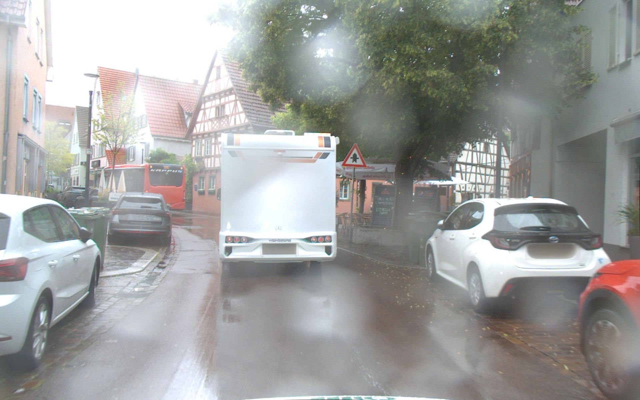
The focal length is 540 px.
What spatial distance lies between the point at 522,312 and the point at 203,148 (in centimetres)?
3405

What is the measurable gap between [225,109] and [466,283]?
30804mm

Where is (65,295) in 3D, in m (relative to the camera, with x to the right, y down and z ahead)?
(-2.47, 0.89, 5.12)

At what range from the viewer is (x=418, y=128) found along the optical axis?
16270 mm

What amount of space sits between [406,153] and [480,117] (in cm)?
412

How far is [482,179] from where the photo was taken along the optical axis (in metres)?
49.2

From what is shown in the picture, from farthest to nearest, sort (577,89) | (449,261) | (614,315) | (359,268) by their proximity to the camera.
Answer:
1. (577,89)
2. (359,268)
3. (449,261)
4. (614,315)

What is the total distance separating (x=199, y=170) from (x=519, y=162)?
2440 centimetres

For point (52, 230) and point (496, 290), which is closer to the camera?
point (52, 230)

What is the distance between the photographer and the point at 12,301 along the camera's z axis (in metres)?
4.27

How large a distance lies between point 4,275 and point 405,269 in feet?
26.3

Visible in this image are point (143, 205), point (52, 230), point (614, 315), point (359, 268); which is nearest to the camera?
point (614, 315)

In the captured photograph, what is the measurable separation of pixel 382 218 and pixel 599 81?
700 centimetres

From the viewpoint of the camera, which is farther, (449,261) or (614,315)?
(449,261)

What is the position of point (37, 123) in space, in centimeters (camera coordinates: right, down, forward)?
(-1191, -290, 2229)

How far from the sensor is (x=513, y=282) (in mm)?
6727

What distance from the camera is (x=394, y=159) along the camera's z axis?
1885 centimetres

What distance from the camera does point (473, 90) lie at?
12546mm

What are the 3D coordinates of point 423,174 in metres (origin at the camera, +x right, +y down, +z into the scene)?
(3.32, -0.72, 18.11)

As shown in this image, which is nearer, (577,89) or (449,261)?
(449,261)

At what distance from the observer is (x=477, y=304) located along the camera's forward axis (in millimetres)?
7456

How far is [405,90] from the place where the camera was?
12770 mm

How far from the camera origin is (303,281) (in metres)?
9.89
